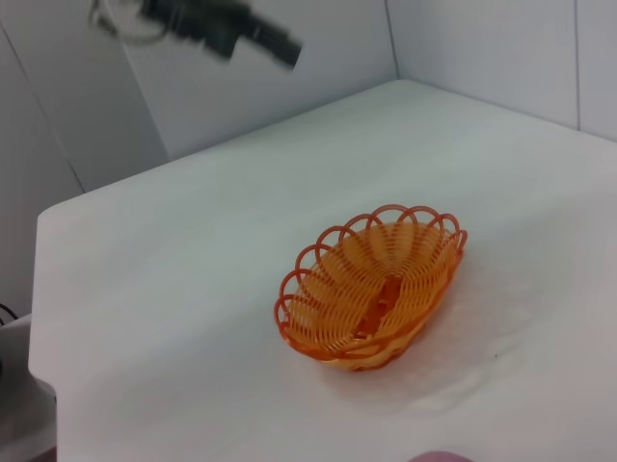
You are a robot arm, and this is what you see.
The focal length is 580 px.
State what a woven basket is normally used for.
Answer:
Holding or serving items
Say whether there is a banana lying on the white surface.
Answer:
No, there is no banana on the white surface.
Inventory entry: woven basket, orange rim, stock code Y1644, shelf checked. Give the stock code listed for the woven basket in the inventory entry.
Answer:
The stock code listed for the woven basket is Y1644.
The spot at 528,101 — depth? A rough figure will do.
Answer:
It's 693 millimeters away.
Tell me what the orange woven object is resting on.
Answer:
On the white table
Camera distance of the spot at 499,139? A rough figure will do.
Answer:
It's 663 millimeters away.
